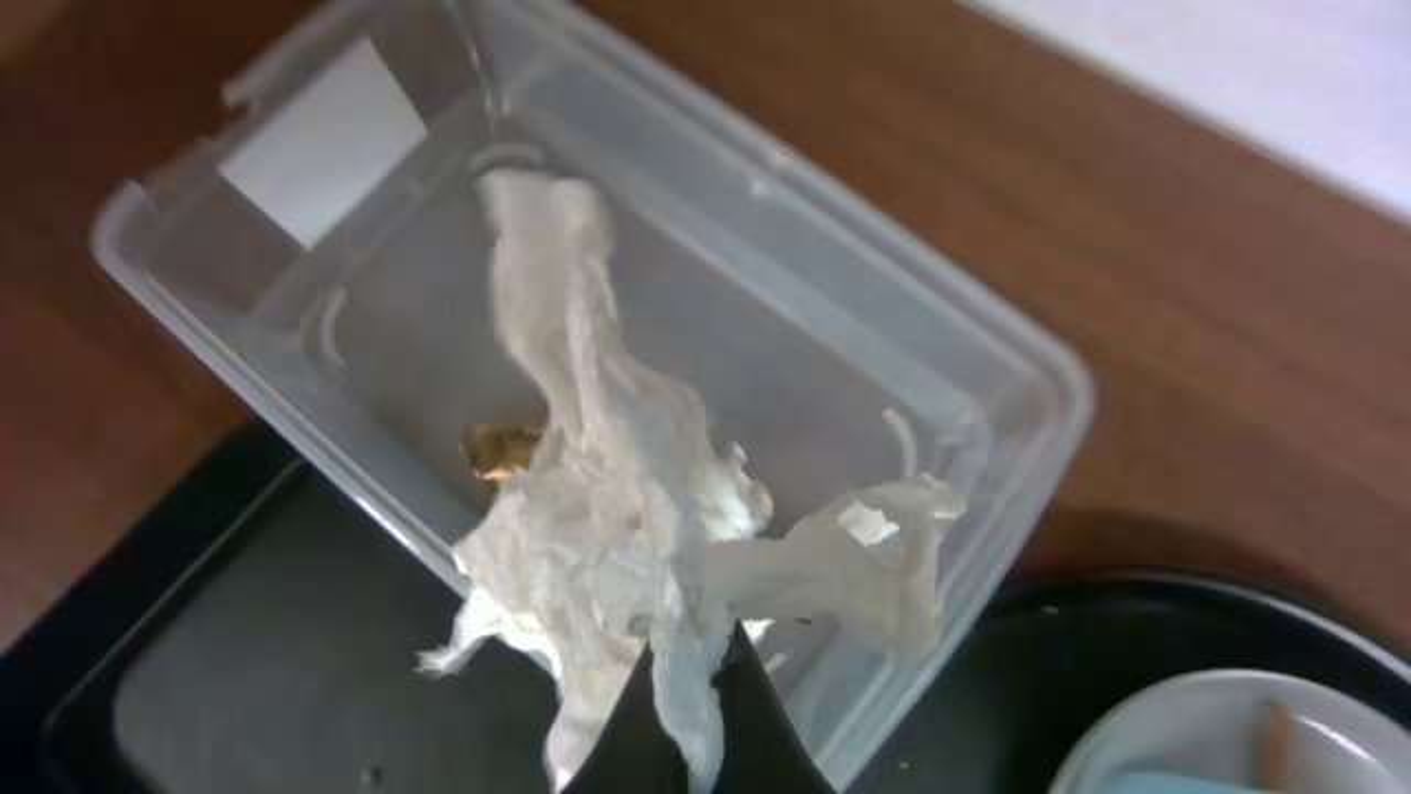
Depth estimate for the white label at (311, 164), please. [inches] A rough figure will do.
12

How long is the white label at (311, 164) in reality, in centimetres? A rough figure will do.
8

